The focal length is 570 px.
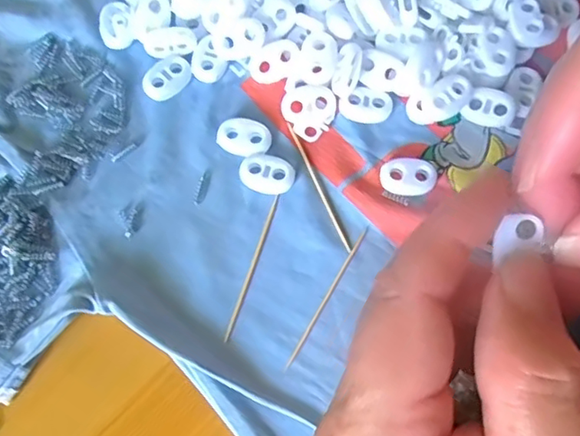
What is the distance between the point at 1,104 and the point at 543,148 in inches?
8.54

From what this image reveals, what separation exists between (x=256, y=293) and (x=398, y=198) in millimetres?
68

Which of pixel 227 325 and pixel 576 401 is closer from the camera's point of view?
pixel 576 401

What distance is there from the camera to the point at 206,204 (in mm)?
236

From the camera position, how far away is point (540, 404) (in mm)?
121

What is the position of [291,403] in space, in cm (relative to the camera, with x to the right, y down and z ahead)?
(0.1, 6.9, 21.3)

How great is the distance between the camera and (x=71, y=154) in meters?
0.240

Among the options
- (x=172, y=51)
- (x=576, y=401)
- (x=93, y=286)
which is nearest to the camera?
(x=576, y=401)

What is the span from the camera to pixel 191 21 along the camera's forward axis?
0.252m

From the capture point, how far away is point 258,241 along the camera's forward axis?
23.1 centimetres

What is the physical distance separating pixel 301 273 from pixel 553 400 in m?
0.119

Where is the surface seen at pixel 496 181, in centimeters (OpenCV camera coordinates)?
(5.2, -0.9, 14.4)

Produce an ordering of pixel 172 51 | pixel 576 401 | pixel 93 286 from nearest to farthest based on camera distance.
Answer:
pixel 576 401 < pixel 93 286 < pixel 172 51

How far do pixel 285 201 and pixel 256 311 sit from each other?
46 millimetres

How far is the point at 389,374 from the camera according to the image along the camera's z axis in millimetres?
125

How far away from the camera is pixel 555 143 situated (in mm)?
127

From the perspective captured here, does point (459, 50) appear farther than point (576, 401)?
Yes

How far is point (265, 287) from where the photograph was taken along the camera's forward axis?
8.91 inches

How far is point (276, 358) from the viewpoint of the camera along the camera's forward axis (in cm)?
21.8

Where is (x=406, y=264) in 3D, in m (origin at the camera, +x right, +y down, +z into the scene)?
(0.027, 0.011, 0.134)

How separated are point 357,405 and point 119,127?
6.55 inches

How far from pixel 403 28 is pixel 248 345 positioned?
144 mm

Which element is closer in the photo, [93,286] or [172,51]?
[93,286]
